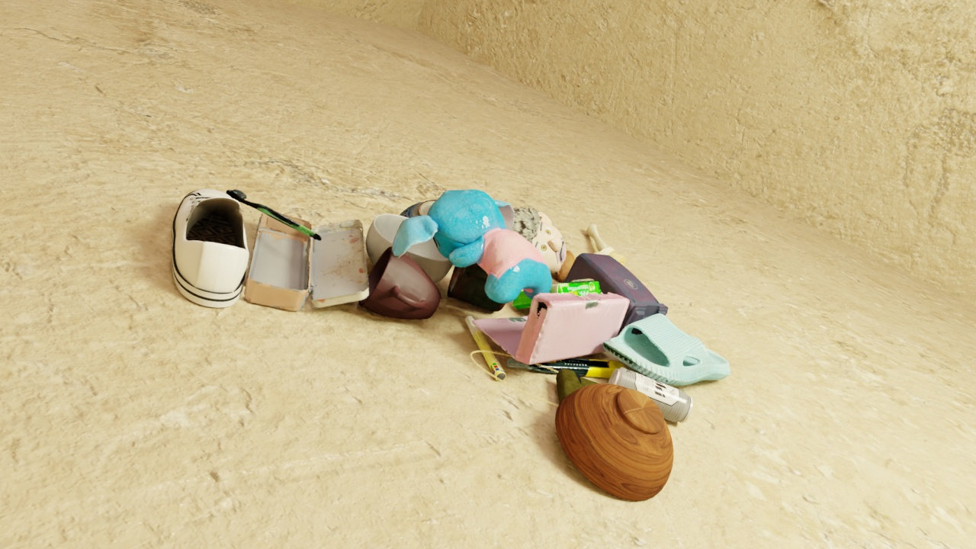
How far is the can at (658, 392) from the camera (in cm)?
93.4
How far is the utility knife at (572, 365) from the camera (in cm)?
95.3
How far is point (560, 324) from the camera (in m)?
0.920
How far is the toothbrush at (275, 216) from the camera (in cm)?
97.0
